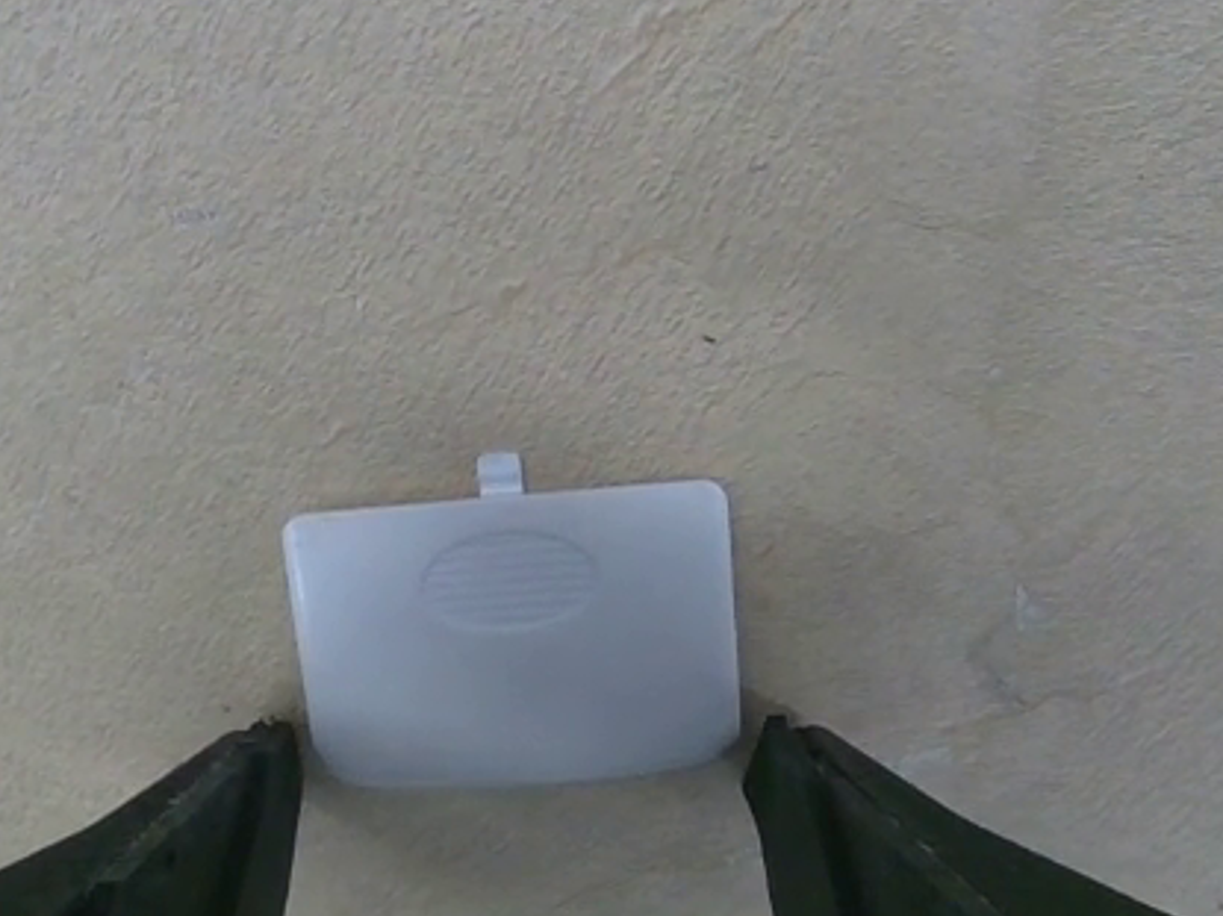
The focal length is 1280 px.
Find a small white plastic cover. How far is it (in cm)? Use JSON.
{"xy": [517, 622], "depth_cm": 14.7}
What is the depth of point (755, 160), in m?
0.128
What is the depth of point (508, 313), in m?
0.134
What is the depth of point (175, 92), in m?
0.127
